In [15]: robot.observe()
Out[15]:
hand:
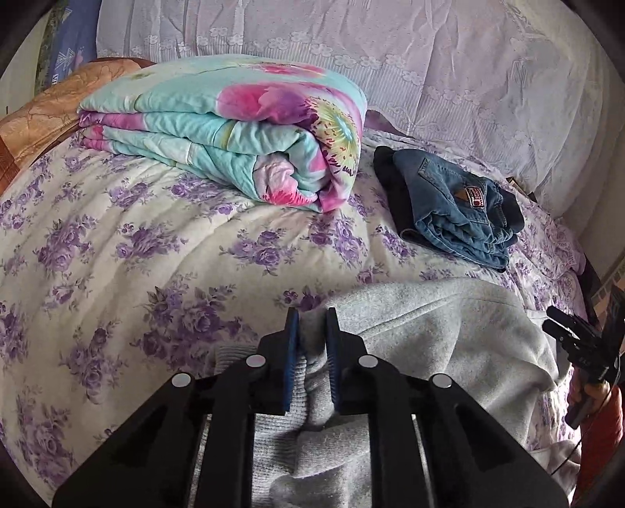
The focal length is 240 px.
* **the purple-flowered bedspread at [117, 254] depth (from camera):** 141 mm
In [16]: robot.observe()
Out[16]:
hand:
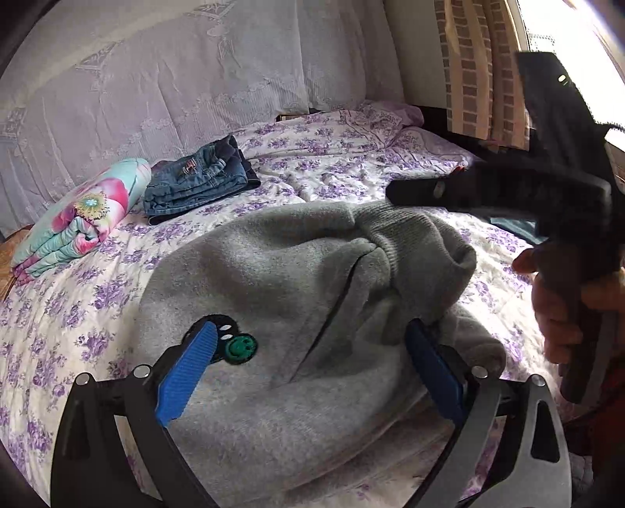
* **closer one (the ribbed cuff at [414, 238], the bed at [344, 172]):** the ribbed cuff
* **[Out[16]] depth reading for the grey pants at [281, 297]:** 133 mm
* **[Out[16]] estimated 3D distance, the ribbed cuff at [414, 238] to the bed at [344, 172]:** 435 mm
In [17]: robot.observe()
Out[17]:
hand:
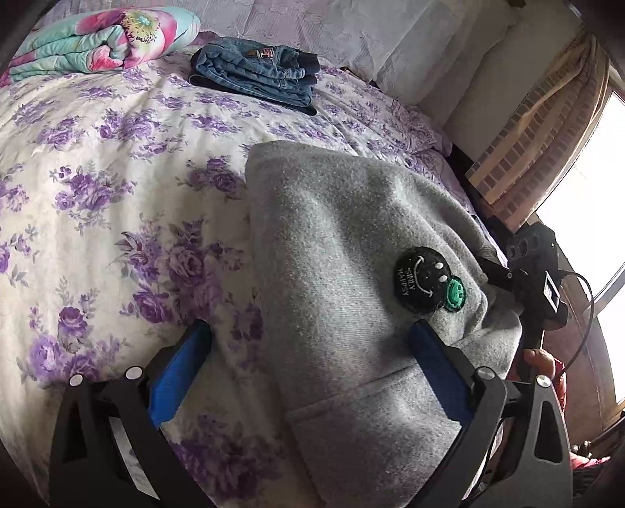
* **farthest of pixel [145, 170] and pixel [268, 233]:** pixel [145, 170]
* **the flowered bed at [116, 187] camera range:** 112 mm
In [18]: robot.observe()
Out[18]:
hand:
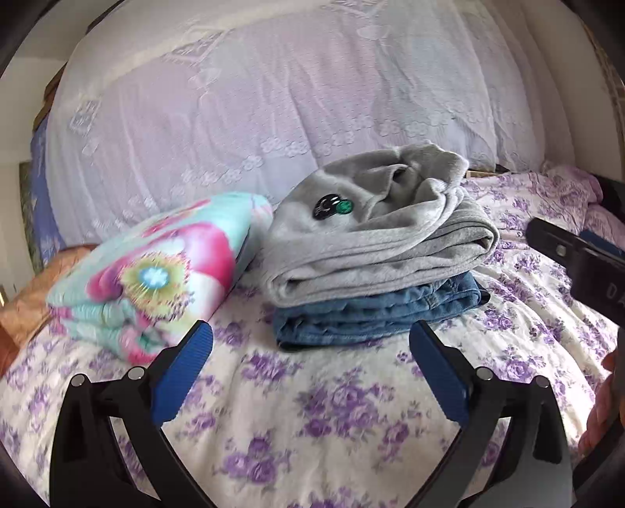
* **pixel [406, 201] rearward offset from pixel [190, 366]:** 143 mm
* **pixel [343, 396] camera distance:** 173 mm
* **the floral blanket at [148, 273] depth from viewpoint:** 216 mm
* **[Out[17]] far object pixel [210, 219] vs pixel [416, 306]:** pixel [210, 219]
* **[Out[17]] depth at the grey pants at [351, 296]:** 99 mm
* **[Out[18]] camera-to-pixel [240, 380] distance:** 198 mm
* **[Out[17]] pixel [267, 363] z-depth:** 101 mm
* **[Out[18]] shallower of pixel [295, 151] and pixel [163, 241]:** pixel [163, 241]
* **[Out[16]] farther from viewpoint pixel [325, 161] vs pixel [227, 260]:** pixel [325, 161]
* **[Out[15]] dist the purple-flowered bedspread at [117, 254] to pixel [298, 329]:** 151 mm
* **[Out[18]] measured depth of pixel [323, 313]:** 219 mm
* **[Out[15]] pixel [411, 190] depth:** 294 mm
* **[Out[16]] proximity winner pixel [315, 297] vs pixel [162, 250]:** pixel [315, 297]
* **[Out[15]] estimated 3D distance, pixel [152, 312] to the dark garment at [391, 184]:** 360 mm
